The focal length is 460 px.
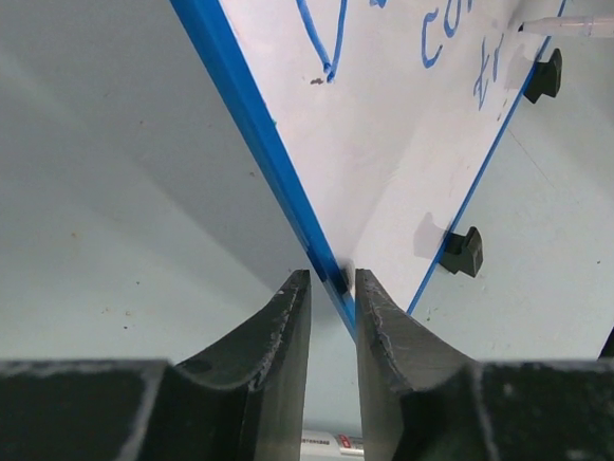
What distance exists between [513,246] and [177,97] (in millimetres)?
220

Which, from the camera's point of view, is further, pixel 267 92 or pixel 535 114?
pixel 535 114

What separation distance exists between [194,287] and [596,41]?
1.235ft

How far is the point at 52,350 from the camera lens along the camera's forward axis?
19.5 centimetres

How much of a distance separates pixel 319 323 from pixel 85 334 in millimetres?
106

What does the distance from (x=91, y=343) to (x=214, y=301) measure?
5.4 centimetres

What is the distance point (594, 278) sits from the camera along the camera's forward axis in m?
0.303

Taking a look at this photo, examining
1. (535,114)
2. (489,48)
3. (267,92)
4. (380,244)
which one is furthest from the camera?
(535,114)

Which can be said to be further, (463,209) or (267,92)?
(463,209)

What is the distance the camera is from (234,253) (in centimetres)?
22.8

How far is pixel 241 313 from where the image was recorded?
223mm

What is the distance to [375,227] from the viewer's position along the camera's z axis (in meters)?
0.164

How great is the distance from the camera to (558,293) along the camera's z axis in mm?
289

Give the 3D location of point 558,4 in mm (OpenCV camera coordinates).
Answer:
(180, -161, 308)

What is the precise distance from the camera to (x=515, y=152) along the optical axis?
304 mm

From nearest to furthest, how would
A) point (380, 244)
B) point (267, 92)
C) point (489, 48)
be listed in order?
point (267, 92), point (380, 244), point (489, 48)

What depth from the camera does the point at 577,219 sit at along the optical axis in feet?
1.016

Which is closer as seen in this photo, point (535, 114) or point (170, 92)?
point (170, 92)

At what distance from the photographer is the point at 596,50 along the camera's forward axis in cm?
35.8

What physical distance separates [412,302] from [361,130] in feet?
0.408

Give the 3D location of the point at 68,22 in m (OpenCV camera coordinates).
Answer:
(-0.117, -0.102, 0.228)

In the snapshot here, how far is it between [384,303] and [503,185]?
0.221 m

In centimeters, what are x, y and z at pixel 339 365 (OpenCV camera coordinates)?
(1.7, 6.8, 23.2)
